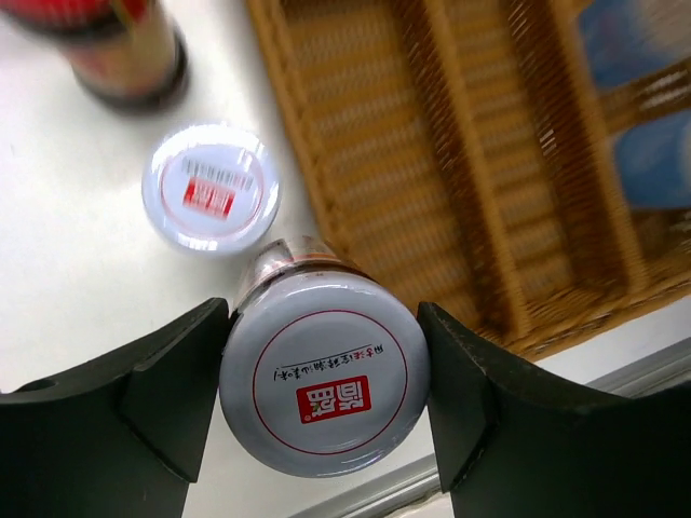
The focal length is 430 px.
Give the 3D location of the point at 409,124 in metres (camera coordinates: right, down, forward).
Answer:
(0.051, -0.098, 0.299)

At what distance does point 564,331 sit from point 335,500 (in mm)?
201

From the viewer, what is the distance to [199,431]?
0.120 metres

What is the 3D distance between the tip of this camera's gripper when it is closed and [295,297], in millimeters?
39

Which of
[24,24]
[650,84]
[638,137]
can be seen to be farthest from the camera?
[650,84]

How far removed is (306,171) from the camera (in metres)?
0.235

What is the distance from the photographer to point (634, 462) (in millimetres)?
44

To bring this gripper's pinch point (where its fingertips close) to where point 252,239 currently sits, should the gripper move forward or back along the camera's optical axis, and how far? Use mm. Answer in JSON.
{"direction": "forward", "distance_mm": 47}

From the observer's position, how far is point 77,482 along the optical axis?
0.068m

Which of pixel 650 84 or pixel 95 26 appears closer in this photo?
pixel 95 26

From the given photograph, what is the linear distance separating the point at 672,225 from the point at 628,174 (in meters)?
0.105

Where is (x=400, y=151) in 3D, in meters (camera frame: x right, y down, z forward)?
(0.044, -0.079, 0.299)

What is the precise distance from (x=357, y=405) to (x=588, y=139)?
0.829 ft

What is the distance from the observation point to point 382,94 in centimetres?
29.4

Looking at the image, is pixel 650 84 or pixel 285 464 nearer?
pixel 285 464

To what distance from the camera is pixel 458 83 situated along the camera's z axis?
25.1 centimetres

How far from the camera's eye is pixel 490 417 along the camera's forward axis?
7.7 cm

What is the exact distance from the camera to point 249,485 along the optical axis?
11.65 inches

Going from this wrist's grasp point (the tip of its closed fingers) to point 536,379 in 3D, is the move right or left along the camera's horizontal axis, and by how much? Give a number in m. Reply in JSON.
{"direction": "right", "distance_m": 0.043}

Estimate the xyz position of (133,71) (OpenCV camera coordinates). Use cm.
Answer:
(-10.2, -9.6, 21.0)

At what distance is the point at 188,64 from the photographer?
273 millimetres

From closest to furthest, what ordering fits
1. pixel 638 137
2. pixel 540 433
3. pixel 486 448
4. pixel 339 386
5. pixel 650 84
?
pixel 540 433, pixel 486 448, pixel 339 386, pixel 638 137, pixel 650 84

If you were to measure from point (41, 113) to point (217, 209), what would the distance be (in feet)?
0.525

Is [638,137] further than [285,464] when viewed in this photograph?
Yes

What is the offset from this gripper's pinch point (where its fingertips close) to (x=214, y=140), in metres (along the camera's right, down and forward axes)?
(-0.050, -0.072, 0.041)

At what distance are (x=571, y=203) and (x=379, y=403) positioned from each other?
10.25 inches

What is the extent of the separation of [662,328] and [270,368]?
1.281 ft
